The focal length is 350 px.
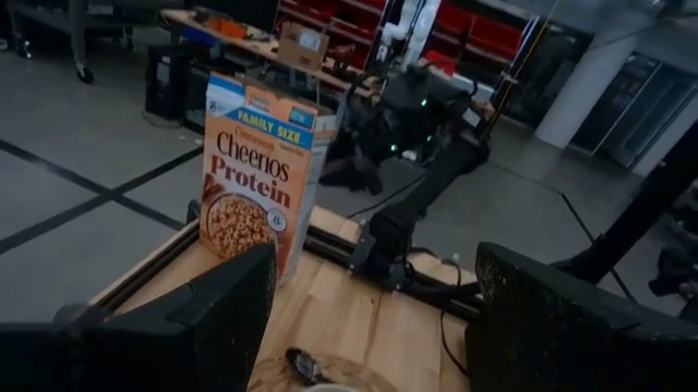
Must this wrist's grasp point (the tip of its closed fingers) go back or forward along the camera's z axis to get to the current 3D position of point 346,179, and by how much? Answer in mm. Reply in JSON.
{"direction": "forward", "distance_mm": 469}

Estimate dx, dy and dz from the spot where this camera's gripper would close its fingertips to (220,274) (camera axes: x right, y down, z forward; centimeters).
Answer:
(-4.0, -0.2, -3.0)

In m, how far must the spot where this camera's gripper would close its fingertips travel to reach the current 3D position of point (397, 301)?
0.684

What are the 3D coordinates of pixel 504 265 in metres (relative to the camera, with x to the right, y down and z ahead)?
(0.040, 0.017, 0.091)

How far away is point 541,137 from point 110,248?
589.6 centimetres

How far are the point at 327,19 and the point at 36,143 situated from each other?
2.813 metres

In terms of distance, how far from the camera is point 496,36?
4.148 m

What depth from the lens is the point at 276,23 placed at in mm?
3587

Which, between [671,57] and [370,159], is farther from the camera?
[671,57]

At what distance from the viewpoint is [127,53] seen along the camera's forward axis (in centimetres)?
401.2

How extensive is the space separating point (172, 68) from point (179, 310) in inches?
128.65

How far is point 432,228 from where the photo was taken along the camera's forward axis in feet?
9.290

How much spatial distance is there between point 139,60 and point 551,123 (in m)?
5.734

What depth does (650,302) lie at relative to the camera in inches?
117.92

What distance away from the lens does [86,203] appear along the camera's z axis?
75.78 inches

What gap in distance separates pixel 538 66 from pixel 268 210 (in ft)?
19.102

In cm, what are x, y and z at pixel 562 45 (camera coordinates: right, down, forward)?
(302.6, -222.0, 501.6)

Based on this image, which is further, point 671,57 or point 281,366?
point 671,57

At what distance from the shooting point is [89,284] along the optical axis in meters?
1.523

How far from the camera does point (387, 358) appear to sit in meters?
0.623

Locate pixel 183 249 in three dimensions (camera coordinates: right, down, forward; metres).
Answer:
(-0.324, 0.097, 0.679)

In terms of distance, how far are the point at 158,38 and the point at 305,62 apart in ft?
8.681

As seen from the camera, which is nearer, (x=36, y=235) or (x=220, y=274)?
(x=220, y=274)

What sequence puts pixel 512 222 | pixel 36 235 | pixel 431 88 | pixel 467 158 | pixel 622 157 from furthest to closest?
pixel 622 157
pixel 512 222
pixel 36 235
pixel 467 158
pixel 431 88

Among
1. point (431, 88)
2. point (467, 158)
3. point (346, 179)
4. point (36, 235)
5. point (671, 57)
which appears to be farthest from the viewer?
point (671, 57)

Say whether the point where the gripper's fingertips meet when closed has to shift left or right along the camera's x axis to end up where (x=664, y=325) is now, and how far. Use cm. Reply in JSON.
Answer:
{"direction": "right", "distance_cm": 4.3}

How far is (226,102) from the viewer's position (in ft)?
1.827
